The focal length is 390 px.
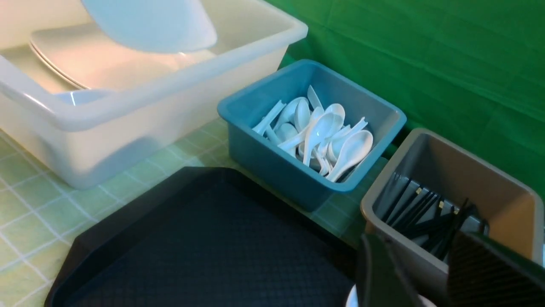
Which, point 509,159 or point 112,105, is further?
point 509,159

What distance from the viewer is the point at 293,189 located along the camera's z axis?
56.0 centimetres

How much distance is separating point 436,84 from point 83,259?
1.932 ft

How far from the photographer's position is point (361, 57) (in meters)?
0.713

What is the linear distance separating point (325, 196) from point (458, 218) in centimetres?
25.4

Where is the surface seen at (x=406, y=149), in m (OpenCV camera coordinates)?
(0.201, -0.019, 0.610)

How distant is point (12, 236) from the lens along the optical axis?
44.0 cm

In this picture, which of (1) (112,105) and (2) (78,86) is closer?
(1) (112,105)

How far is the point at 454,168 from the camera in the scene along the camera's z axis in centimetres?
65.0

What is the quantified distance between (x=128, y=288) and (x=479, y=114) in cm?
59.1

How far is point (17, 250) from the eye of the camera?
0.428 metres

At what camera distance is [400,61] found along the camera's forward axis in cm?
67.9

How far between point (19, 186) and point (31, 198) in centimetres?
2.6

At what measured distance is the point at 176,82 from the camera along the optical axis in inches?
19.36

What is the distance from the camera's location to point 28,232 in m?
0.448

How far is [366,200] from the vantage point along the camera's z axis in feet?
1.568

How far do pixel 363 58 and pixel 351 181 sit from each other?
303mm

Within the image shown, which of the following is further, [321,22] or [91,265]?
[321,22]

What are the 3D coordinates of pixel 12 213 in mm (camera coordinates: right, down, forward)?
(-319, 63, 463)

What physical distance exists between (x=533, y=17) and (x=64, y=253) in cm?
68.5

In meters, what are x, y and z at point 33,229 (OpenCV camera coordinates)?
(-0.287, 0.080, 0.453)
